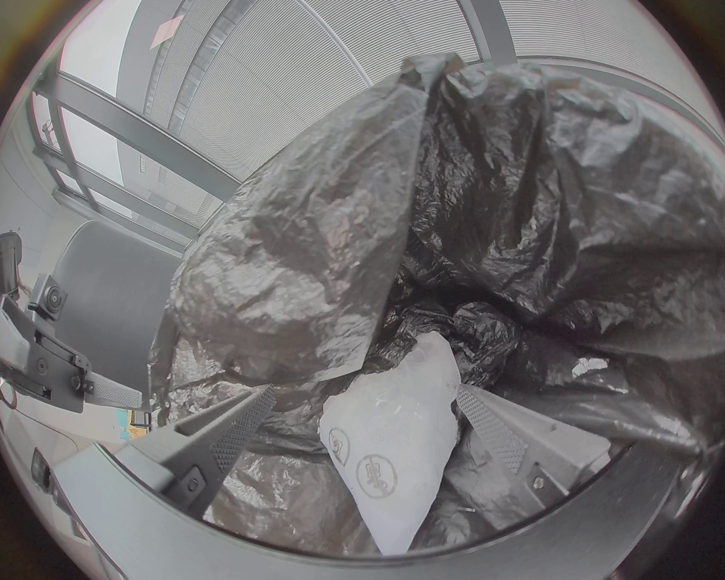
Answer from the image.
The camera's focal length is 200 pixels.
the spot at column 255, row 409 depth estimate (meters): 0.07
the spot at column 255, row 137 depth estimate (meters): 0.72
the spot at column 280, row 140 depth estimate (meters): 0.74
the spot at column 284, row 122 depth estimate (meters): 0.64
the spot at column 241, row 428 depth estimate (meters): 0.06
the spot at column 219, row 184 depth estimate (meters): 0.96
